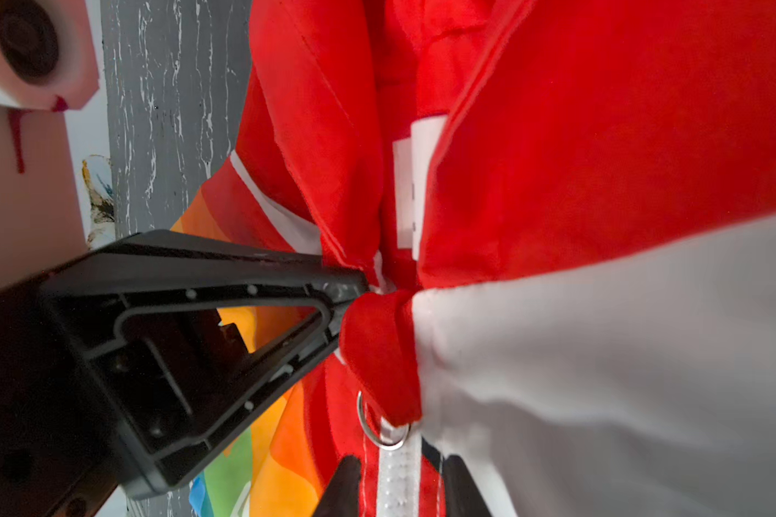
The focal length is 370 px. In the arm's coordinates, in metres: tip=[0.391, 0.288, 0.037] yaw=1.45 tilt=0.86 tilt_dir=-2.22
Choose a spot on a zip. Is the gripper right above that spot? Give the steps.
Zip: pixel (396, 512)
Where the gripper would land: (408, 471)
Offset right in the picture ≈ -0.004 m
Offset up in the picture ≈ -0.012 m
Picture right, in the arm's axes = (cos(yaw), sin(yaw)) = (cos(1.45), sin(1.45)) = (0.121, 0.993)
Picture up, in the arm's axes = (-sin(yaw), cos(yaw)) = (-0.993, 0.121)
Move = offset right · picture right + offset up · picture up = -0.004 · (0.121, 0.993) + (-0.012) · (-0.993, 0.121) = (0.011, -0.005) m
New position = tip + move = (0.391, 0.288) + (0.011, -0.005) = (0.402, 0.283) m
Length of the move = √(0.011² + (-0.005)²) = 0.012 m
Lined up (within 0.02 m)? 0.012 < 0.02, so yes
